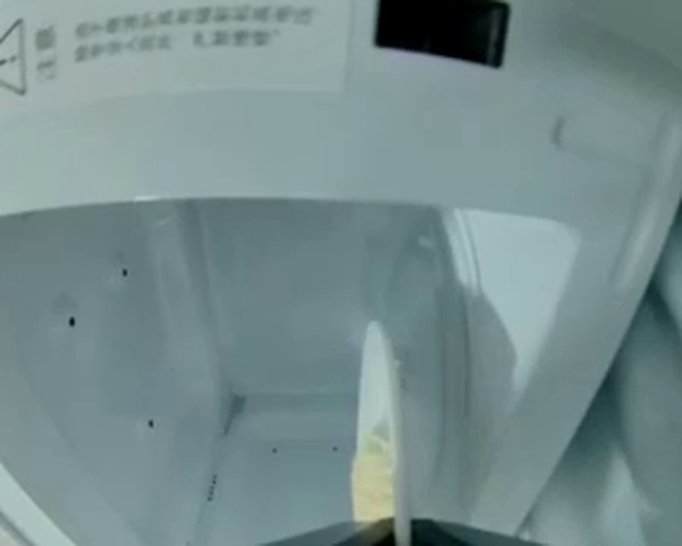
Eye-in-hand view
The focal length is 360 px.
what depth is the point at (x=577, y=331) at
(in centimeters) 8.5 cm
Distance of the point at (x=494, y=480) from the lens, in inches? 4.2 in
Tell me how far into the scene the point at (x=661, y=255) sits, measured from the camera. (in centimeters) 8.1 cm
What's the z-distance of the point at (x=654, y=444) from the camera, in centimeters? 7.7 cm
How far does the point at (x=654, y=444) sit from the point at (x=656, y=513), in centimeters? 2.4 cm
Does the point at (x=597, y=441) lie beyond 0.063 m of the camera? yes
